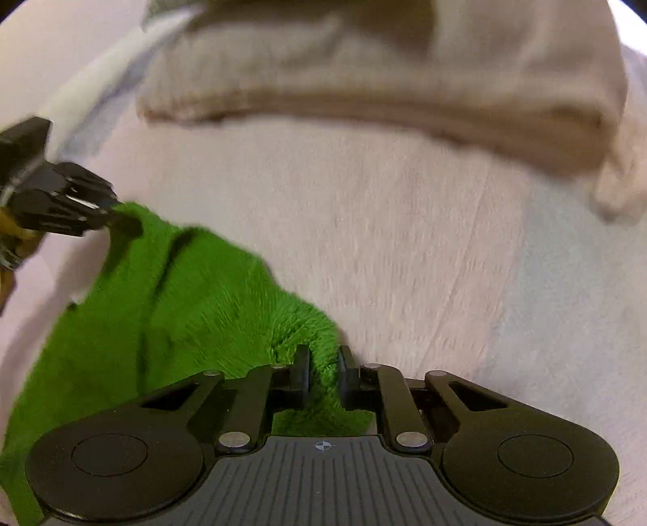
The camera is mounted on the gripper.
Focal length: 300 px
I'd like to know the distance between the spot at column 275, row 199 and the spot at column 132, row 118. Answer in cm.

54.3 cm

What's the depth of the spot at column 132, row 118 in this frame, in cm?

47.2 cm

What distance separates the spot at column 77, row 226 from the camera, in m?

0.225 m

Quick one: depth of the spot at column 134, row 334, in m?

0.186 m

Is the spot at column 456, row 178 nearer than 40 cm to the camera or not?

yes

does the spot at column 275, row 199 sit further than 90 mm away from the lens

yes

